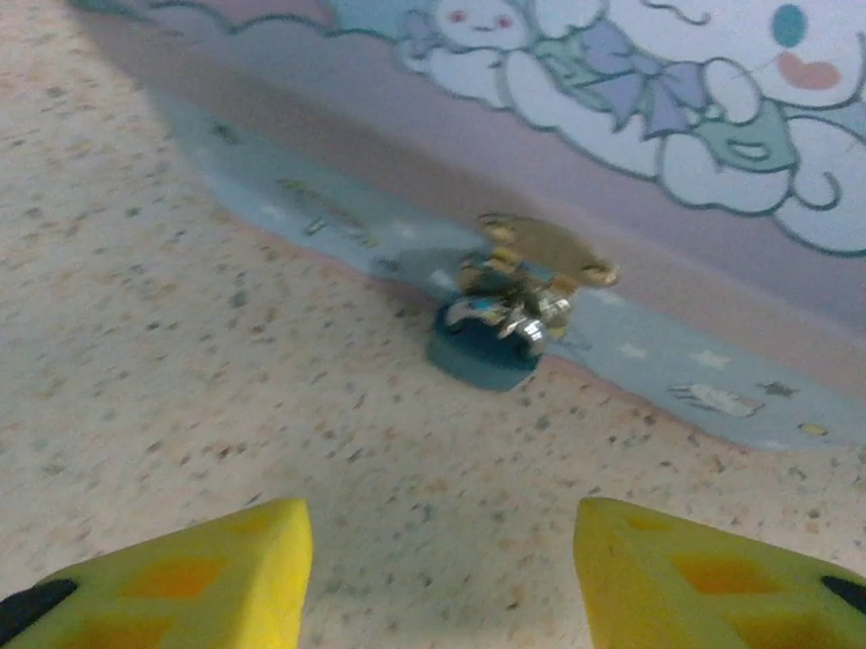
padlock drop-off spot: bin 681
Operator: Compute the depth of the small bluish padlock at <487, 352> in camera coordinates.
Robot: approx. 11.2 cm
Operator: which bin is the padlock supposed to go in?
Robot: bin 681
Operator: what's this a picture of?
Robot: a pastel box with white cartoon characters on it and a small bluish padlock on its brassy latch, seen from above a speckled surface with yellow gripper fingers in front.
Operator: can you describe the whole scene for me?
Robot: a pastel box decorated with white cartoon characters in bows sits on a cream speckled surface. a brassy metal latch with a small bluish lock is on its side. two yellow gripper fingers poke in from the bottom corners, and the image is a bit blurry.
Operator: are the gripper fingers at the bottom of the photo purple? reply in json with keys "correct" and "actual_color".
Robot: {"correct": false, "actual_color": "yellow"}
